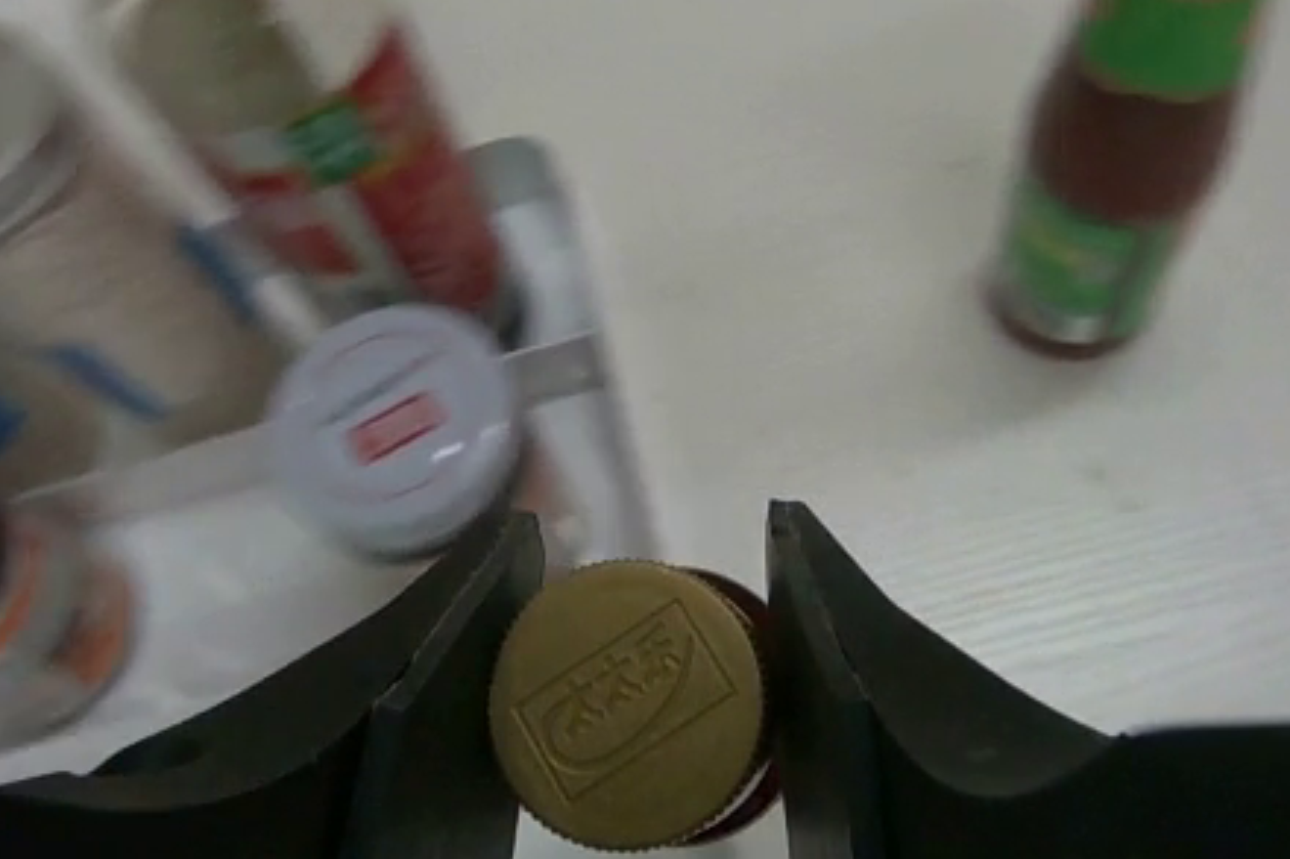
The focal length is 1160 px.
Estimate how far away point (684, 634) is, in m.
0.104
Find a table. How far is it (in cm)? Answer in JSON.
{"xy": [919, 403], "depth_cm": 37.2}
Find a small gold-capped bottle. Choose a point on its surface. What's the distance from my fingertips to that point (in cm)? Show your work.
Where the fingertips would meet: pixel (652, 532), depth ≈ 14.9 cm
Small gold-capped bottle: pixel (631, 702), depth ≈ 10.3 cm
Ahead = object depth − fingertip depth = 10.3 − 14.9 = -4.6 cm
Right of the fingertips ≈ 0.0 cm
Down from the fingertips ≈ 0.9 cm
Distance = √(ahead² + right² + down²) = √((-4.6)² + 0.0² + 0.9²) = 4.7 cm
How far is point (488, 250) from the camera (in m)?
0.342
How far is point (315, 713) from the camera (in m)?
0.082
